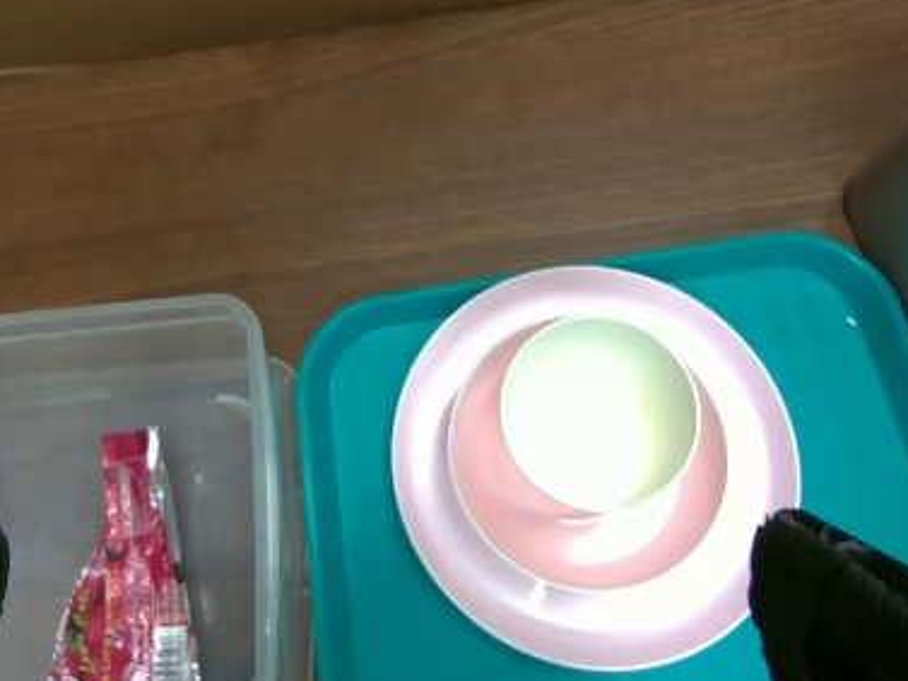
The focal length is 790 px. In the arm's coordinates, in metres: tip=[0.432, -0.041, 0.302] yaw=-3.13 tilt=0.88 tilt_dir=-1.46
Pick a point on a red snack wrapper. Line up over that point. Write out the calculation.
Red snack wrapper: at (126, 650)
Going straight down, the gripper lands at: (450, 591)
Offset right in the picture ≈ -0.148 m
Offset up in the picture ≈ -0.026 m
Picture right, in the arm's axes = (cos(yaw), sin(yaw)) = (cos(-3.13), sin(-3.13)) = (-1.000, -0.012)
Picture up, in the arm's axes = (-sin(yaw), cos(yaw)) = (0.012, -1.000)
Move = offset right × picture right + offset up × picture up = -0.148 × (-1.000, -0.012) + (-0.026) × (0.012, -1.000) = (0.148, 0.028) m
Goal = tip + move = (0.432, -0.041) + (0.148, 0.028) = (0.580, -0.013) m
Distance to move = √(0.148² + 0.028²) = 0.151 m
Lined up before the move (within 0.02 m)? 0.151 ≥ 0.02, so no
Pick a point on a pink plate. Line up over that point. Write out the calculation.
Pink plate: at (634, 626)
Going straight down, the gripper lands at: (450, 591)
Offset right in the picture ≈ 0.080 m
Offset up in the picture ≈ -0.014 m
Picture right, in the arm's axes = (cos(yaw), sin(yaw)) = (cos(-3.13), sin(-3.13)) = (-1.000, -0.012)
Picture up, in the arm's axes = (-sin(yaw), cos(yaw)) = (0.012, -1.000)
Move = offset right × picture right + offset up × picture up = 0.080 × (-1.000, -0.012) + (-0.014) × (0.012, -1.000) = (-0.080, 0.013) m
Goal = tip + move = (0.432, -0.041) + (-0.080, 0.013) = (0.352, -0.028) m
Distance to move = √((-0.080)² + 0.013²) = 0.081 m
Lined up before the move (within 0.02 m)? 0.081 ≥ 0.02, so no
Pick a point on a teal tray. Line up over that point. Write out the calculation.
Teal tray: at (796, 289)
Going straight down, the gripper lands at: (450, 591)
Offset right in the picture ≈ 0.182 m
Offset up in the picture ≈ 0.145 m
Picture right, in the arm's axes = (cos(yaw), sin(yaw)) = (cos(-3.13), sin(-3.13)) = (-1.000, -0.012)
Picture up, in the arm's axes = (-sin(yaw), cos(yaw)) = (0.012, -1.000)
Move = offset right × picture right + offset up × picture up = 0.182 × (-1.000, -0.012) + 0.145 × (0.012, -1.000) = (-0.180, -0.147) m
Goal = tip + move = (0.432, -0.041) + (-0.180, -0.147) = (0.252, -0.188) m
Distance to move = √((-0.180)² + (-0.147)²) = 0.232 m
Lined up before the move (within 0.02 m)? 0.232 ≥ 0.02, so no
